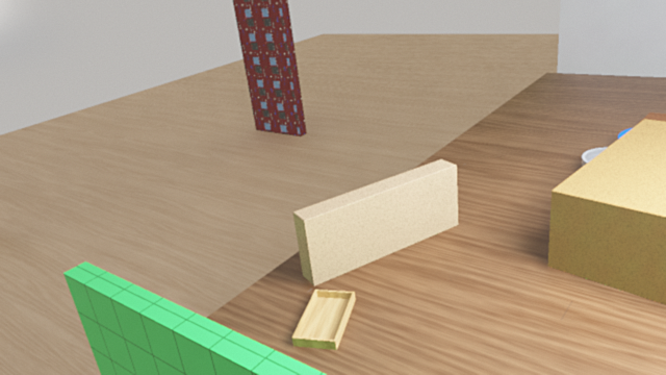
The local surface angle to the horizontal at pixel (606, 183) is 0°.
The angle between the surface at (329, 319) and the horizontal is 0°.
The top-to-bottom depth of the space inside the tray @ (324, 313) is 0.3 in.
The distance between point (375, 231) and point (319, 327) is 5.4 in.
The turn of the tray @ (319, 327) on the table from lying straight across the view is 75°.
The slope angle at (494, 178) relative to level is 0°.
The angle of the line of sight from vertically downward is 66°.
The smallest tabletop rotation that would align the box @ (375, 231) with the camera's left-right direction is 30°.
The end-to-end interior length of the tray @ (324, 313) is 2.9 in.
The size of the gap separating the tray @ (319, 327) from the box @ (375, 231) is 0.8 in.
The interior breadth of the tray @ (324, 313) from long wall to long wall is 1.5 in.
